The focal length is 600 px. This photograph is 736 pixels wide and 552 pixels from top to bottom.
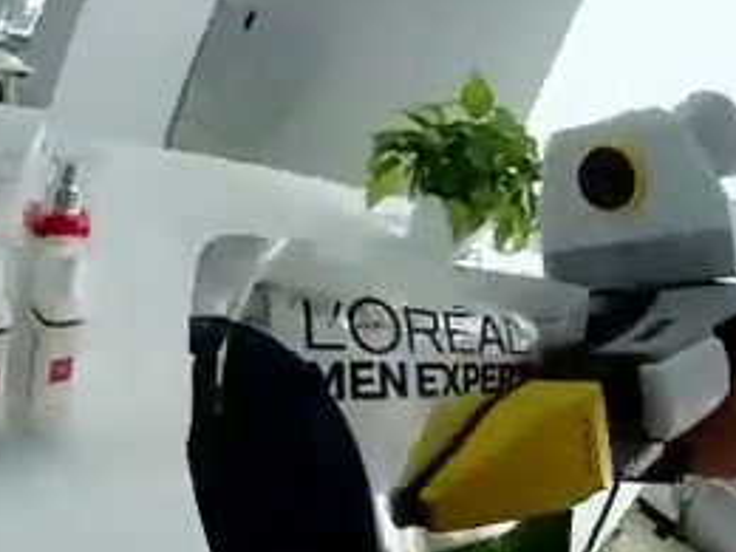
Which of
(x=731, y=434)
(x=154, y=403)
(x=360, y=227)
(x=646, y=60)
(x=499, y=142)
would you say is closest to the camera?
(x=731, y=434)

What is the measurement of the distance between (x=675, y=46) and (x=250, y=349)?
2.695 m

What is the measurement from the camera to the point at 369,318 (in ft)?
0.375

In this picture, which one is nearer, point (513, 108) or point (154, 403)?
point (154, 403)

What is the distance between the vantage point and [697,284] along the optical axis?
185mm

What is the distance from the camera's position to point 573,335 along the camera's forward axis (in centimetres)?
15.6

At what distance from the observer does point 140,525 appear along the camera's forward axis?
0.938 feet

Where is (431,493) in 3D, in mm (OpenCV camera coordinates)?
(12, 43, 111)

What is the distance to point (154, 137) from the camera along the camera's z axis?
296.6 cm

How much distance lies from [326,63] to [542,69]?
1194 mm

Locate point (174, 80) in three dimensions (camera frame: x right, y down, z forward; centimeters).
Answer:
(-99.7, -102.4, 287.0)

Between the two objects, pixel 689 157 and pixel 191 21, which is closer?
pixel 689 157

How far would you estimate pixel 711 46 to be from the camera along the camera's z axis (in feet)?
6.956

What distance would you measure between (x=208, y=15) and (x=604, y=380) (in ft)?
10.254

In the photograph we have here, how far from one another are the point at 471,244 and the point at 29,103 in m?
2.488

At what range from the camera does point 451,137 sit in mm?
1103

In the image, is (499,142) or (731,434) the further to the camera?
(499,142)

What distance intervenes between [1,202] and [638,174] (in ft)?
0.955

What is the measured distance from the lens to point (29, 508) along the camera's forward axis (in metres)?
0.260

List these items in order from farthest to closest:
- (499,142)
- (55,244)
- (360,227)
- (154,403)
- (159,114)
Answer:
(159,114) > (360,227) > (499,142) > (154,403) > (55,244)

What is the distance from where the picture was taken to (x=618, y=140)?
0.189m

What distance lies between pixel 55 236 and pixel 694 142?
12.13 inches

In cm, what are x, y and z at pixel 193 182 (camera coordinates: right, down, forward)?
(-32.3, -17.8, 107.4)
